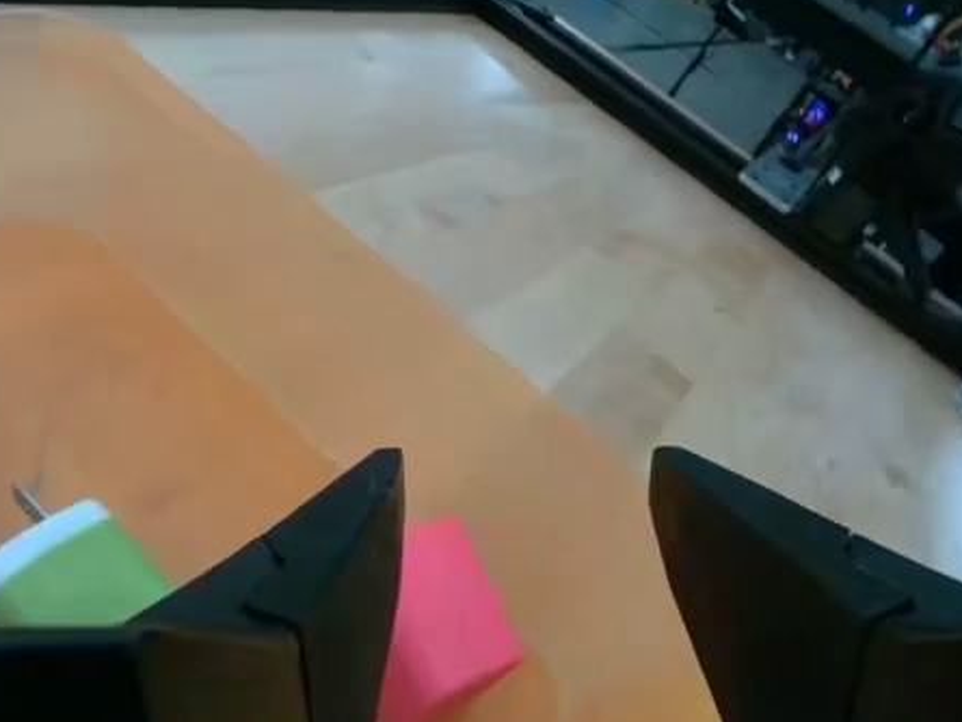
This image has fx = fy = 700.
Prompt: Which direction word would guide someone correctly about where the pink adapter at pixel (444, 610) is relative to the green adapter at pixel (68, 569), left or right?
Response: right

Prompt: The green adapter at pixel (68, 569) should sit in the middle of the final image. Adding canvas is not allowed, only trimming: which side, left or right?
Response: right

